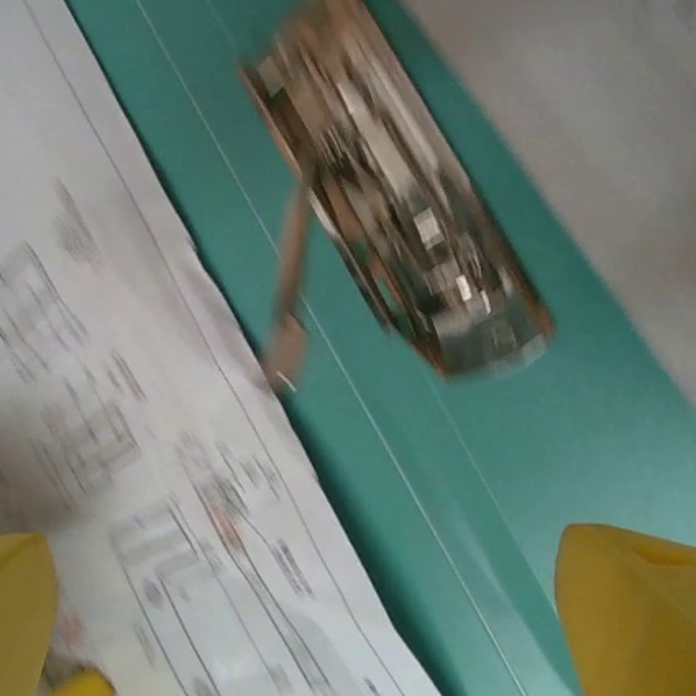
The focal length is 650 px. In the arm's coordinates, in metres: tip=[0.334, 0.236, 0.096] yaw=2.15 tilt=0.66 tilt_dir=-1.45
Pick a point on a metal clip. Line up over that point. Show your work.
Metal clip: at (437, 270)
Spot straight below the gripper: (488, 413)
Offset right in the picture ≈ -0.013 m
Offset up in the picture ≈ 0.035 m
Picture right, in the arm's axes = (cos(yaw), sin(yaw)) = (cos(2.15), sin(2.15)) = (-0.547, 0.837)
Picture up, in the arm's axes = (-sin(yaw), cos(yaw)) = (-0.837, -0.547)
Move = offset right * picture right + offset up * picture up = -0.013 * (-0.547, 0.837) + 0.035 * (-0.837, -0.547) = (-0.022, -0.030) m
New position = tip + move = (0.334, 0.236) + (-0.022, -0.030) = (0.312, 0.206) m
Length of the move = sqrt((-0.022)^2 + (-0.030)^2) = 0.037 m
Lined up already (within 0.02 m)? 0.037 >= 0.02, so no
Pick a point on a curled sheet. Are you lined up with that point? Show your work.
Curled sheet: at (17, 260)
Spot straight below the gripper: (488, 413)
Offset right in the picture ≈ -0.180 m
Offset up in the picture ≈ 0.032 m
Picture right, in the arm's axes = (cos(yaw), sin(yaw)) = (cos(2.15), sin(2.15)) = (-0.547, 0.837)
Picture up, in the arm's axes = (-sin(yaw), cos(yaw)) = (-0.837, -0.547)
Move = offset right * picture right + offset up * picture up = -0.180 * (-0.547, 0.837) + 0.032 * (-0.837, -0.547) = (0.072, -0.168) m
New position = tip + move = (0.334, 0.236) + (0.072, -0.168) = (0.406, 0.068) m
Length of the move = sqrt(0.072^2 + (-0.168)^2) = 0.183 m
Lined up (within 0.02 m)? 0.183 >= 0.02, so no
